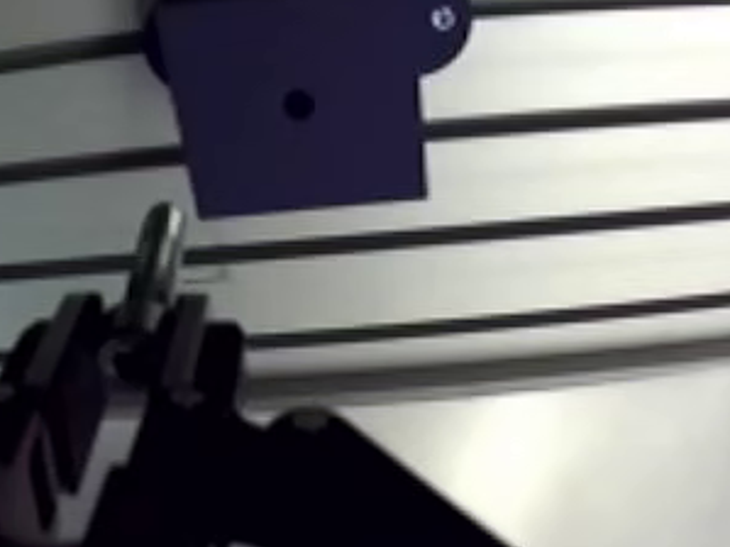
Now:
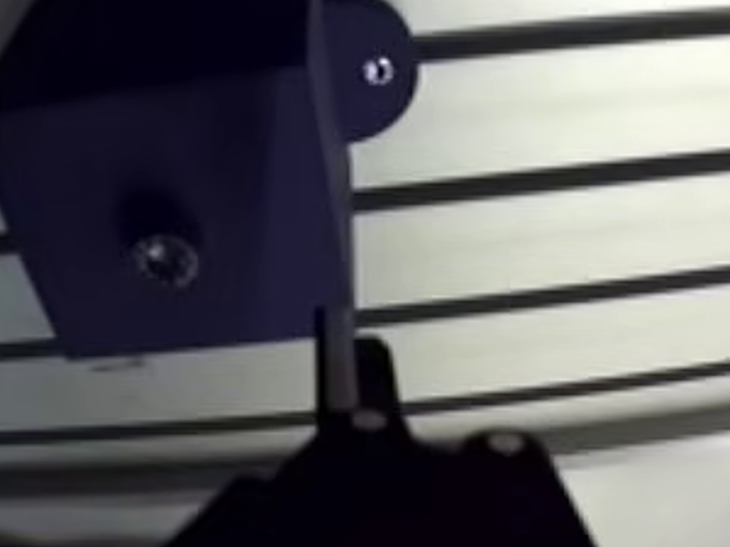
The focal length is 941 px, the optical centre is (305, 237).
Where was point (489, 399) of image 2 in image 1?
[515, 322]
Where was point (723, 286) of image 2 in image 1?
[710, 223]
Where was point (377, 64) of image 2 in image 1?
[441, 13]
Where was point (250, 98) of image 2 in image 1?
[370, 4]
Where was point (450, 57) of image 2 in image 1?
[495, 15]
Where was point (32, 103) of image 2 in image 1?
[209, 1]
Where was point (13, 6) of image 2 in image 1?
out of view
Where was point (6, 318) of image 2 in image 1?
[113, 232]
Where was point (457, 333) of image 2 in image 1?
[492, 255]
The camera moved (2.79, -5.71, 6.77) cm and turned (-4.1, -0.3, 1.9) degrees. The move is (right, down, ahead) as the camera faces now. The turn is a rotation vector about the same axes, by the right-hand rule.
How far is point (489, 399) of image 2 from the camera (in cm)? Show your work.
In image 1: (515, 322)
Lens distortion: small
Corrected for the turn = (515, 322) rotated by (4.1, 0.3, -1.9) degrees = (521, 247)
Disparity in y = 247 - 399 = -152 px
Pixels from centre = 247 - 237 = 10 px
Depth = (focal length × move down - pixels from centre × move ahead) / disparity = (941 × (-5.71) - 10 × 6.77) / (-152) = (-5373.11 - 67.7) / (-152) = -5440.81 / (-152) = 35.8 cm
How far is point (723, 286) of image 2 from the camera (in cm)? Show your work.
In image 1: (710, 223)
Lens distortion: too large to triangulate
Depth by eye ≈ 31.0 cm
